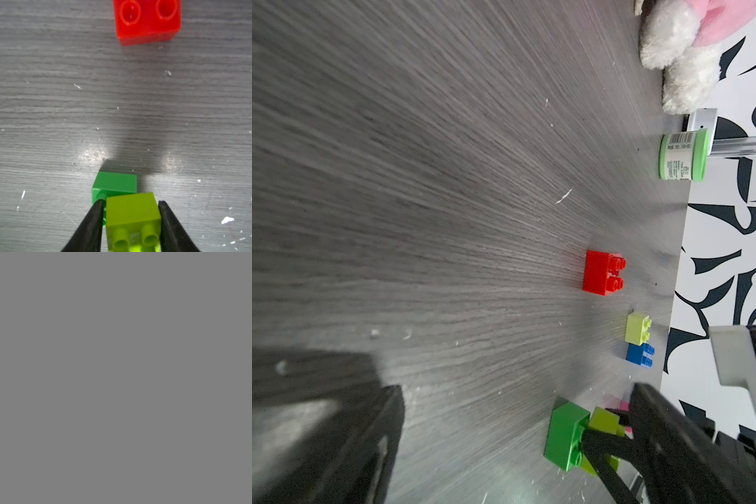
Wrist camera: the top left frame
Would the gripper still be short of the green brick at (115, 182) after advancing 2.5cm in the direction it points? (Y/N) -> N
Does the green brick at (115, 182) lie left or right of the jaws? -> left
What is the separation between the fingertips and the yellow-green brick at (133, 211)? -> 1.6cm
